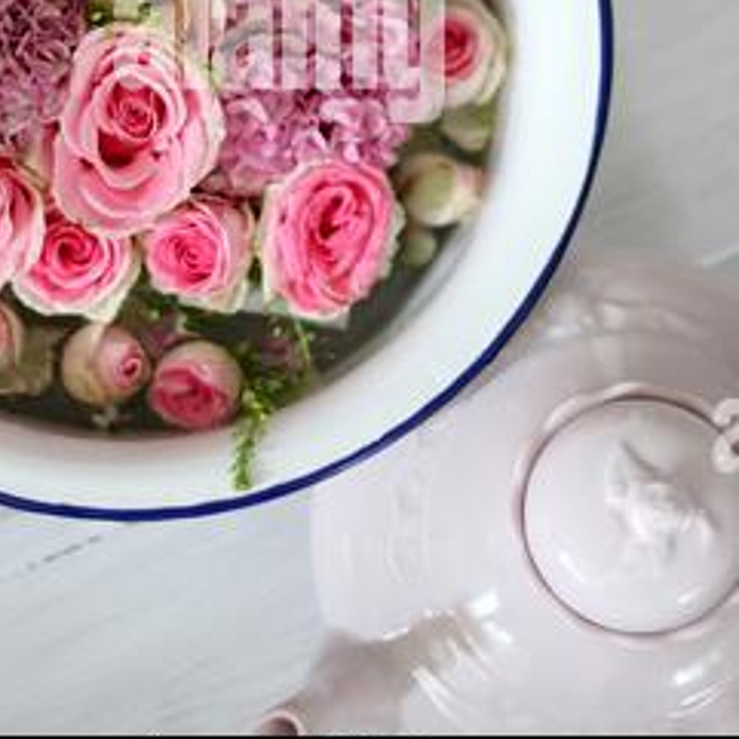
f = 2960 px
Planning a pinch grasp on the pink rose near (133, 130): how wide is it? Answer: 0.066 m
